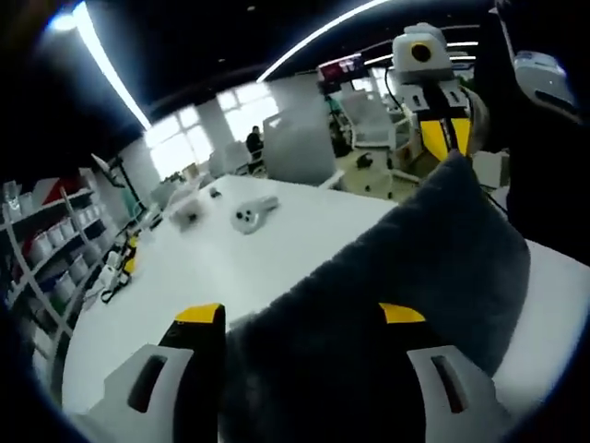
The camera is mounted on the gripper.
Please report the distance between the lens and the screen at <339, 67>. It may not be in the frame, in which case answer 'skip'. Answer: Roughly 1.998 m from the viewpoint.
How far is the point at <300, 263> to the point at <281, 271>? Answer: 0.030 m or so.
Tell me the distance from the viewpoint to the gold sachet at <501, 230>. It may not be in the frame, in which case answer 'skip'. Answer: skip
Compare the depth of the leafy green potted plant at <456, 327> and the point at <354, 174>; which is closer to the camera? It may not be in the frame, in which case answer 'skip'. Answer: skip
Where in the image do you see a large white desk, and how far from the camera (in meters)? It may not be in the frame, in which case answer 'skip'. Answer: <277, 249>, 0.327 m
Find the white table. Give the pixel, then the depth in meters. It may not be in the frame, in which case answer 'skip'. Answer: <230, 249>, 0.386 m
